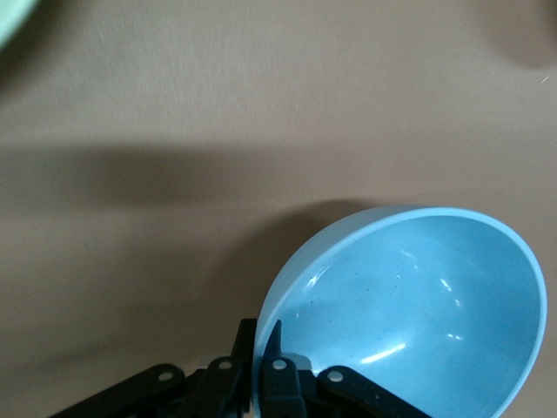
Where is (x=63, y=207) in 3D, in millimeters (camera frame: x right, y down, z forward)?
(-94, -2, 144)

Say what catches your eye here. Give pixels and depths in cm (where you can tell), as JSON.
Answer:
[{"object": "green bowl", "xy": [10, 11]}, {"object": "blue bowl", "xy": [409, 305], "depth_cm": 18.4}]

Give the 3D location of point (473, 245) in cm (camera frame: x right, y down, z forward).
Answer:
(9.0, 1.5, 15.7)

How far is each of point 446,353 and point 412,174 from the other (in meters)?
0.100

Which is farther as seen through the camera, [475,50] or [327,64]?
[475,50]

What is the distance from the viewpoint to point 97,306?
15.7cm

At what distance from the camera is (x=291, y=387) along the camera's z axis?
0.100m

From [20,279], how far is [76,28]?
10.7 centimetres

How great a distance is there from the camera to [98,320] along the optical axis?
15.9cm

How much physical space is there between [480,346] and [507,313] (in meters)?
0.025

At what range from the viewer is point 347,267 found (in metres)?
0.170

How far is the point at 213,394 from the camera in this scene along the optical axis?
94mm

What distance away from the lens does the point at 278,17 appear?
0.496ft

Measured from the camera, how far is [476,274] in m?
0.165

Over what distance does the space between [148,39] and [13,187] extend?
8.2cm

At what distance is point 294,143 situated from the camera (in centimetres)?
16.7

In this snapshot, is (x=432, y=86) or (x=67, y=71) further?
(x=432, y=86)

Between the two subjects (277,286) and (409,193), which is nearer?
(277,286)
